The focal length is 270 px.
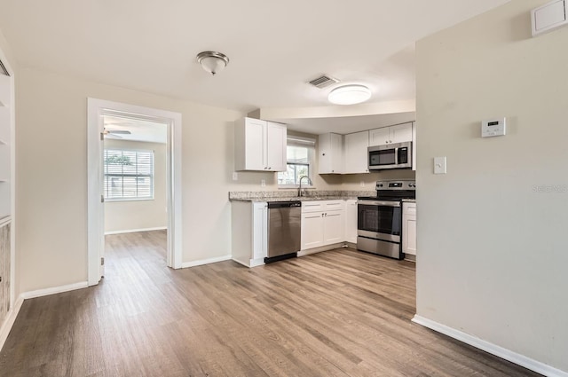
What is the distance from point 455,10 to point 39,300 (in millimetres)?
4197

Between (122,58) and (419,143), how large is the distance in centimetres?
265

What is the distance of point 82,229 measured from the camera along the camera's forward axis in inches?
115

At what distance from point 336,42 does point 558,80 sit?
55.2 inches

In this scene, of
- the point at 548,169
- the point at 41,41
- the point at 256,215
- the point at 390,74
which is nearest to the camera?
the point at 548,169

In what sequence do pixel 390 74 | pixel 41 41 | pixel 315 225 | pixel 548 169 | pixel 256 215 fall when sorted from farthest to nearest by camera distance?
pixel 315 225, pixel 256 215, pixel 390 74, pixel 41 41, pixel 548 169

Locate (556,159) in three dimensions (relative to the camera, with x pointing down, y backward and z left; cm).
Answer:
(-16, -150, -152)

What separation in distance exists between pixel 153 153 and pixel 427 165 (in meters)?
6.62

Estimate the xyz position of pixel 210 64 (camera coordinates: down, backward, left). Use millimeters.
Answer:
(-1093, -2383, 644)

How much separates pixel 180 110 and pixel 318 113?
190 cm

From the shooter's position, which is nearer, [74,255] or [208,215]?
[74,255]

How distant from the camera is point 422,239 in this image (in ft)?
6.88

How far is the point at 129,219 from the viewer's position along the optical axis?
21.4ft

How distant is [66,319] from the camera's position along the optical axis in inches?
87.0

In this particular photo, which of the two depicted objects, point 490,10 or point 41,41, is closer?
point 490,10

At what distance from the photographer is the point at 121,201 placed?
643 centimetres

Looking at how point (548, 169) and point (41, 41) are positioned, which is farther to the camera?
point (41, 41)

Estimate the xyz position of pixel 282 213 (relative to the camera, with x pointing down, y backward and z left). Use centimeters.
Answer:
(36, -392, 2)

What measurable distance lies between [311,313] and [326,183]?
333 centimetres

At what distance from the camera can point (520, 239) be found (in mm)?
1635

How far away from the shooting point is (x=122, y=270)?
3506 mm

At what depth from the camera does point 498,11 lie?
171 centimetres

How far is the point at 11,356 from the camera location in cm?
173
